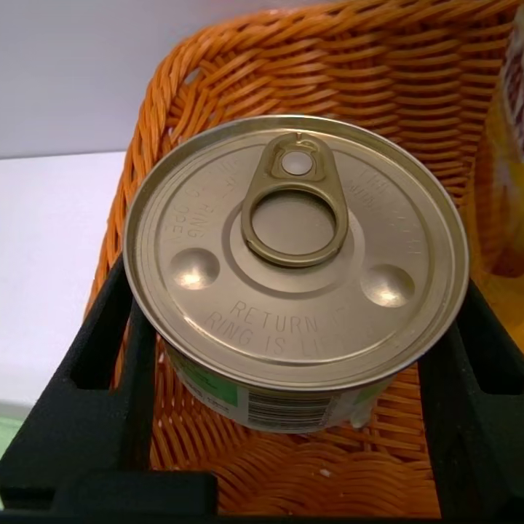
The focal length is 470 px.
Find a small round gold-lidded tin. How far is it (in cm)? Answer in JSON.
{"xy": [297, 239], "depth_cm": 9.6}
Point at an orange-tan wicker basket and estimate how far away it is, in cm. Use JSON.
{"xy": [381, 64], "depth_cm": 18.2}
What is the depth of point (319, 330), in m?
0.09
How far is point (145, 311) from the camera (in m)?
0.09
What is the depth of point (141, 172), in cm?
17.2
